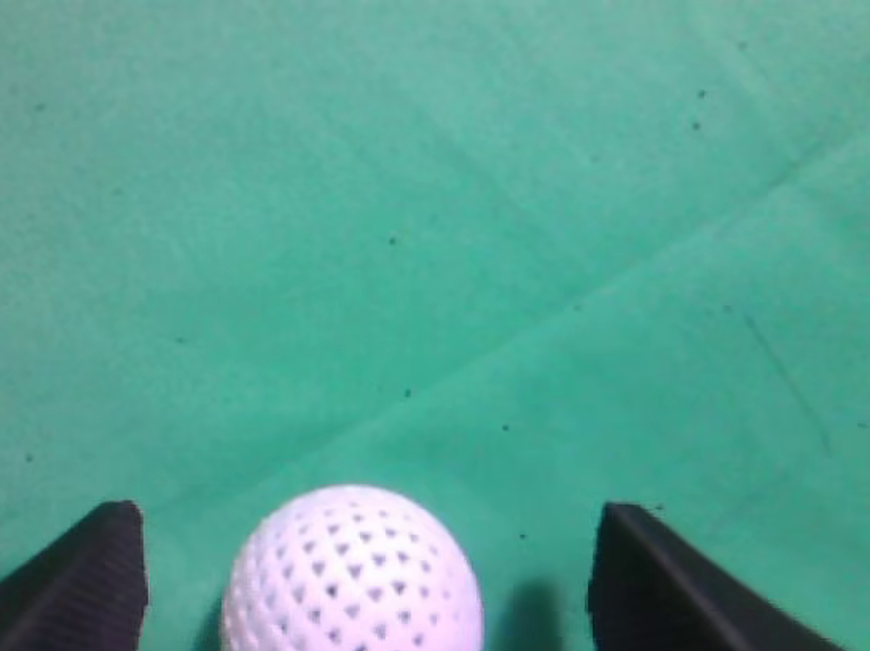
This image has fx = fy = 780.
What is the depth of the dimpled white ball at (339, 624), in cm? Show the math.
Real span ≈ 3.7 cm
Endpoints: (222, 624), (482, 624)
Span in the image = 482 - 222 = 260 px
Distance = focal length * real span / span in the image = 780 * 3.7 / 260 = 11.1 cm
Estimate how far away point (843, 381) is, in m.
0.149
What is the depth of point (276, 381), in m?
0.144
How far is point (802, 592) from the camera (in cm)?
14.7
